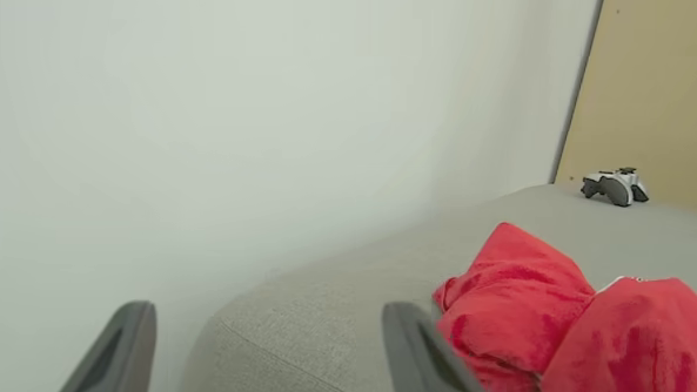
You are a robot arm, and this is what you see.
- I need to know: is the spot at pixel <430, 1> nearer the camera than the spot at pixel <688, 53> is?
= yes
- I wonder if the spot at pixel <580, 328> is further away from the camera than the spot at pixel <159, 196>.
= no
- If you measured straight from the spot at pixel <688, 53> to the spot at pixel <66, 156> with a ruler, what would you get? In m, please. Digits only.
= 1.76
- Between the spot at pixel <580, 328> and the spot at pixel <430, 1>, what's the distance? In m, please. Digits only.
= 0.94
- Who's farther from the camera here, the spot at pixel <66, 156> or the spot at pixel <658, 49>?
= spot at pixel <658, 49>
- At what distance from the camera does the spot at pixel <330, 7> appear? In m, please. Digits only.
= 1.02
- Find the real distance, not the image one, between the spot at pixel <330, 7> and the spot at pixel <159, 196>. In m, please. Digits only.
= 0.44
